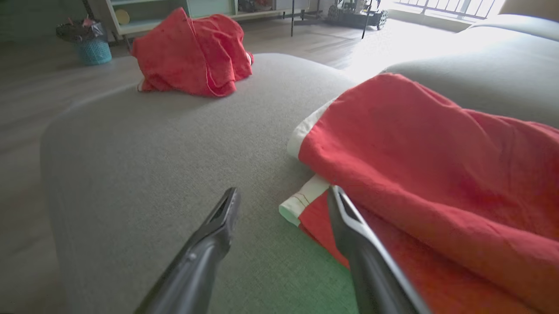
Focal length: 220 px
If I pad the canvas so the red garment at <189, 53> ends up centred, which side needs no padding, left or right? Right
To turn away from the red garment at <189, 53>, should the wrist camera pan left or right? Right
